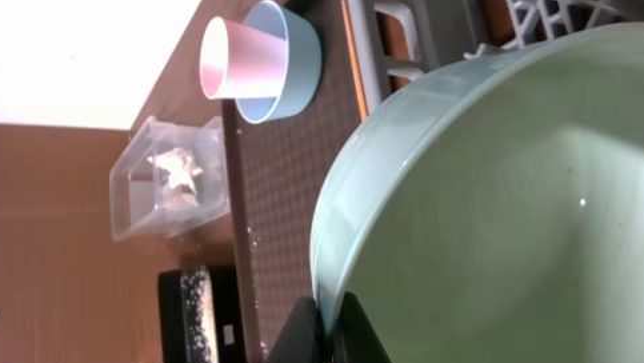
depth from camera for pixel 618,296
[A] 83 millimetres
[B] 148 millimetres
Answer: B
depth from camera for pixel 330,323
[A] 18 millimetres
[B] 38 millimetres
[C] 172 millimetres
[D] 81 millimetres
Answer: D
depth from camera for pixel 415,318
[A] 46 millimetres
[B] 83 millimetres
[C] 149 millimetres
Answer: C
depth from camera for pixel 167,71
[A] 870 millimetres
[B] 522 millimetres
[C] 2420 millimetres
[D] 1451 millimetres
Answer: A
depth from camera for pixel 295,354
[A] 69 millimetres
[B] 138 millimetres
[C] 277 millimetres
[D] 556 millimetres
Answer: A
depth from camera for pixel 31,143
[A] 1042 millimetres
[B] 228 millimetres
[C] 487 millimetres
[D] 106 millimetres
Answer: A
